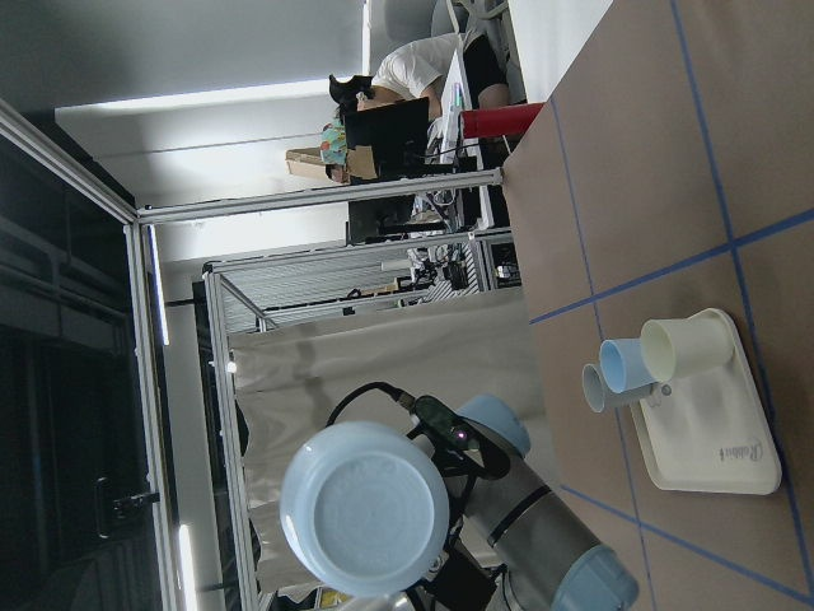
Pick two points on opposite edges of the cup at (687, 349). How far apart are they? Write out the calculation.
Actual span ≈ 6.6 cm
Endpoints: (685, 319), (689, 375)
Span in the image = √((689 - 685)² + (375 - 319)²) = 56 px
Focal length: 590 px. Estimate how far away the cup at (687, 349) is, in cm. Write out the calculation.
Depth = focal length × actual span / span in the image = 590 × 6.6 / 56 = 69.5 cm
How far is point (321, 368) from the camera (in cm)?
197.3
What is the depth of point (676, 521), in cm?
88.9
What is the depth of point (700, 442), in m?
0.792
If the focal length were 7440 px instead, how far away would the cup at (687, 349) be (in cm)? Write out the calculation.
Depth = focal length × actual span / span in the image = 7440 × 6.6 / 56 = 876.9 cm
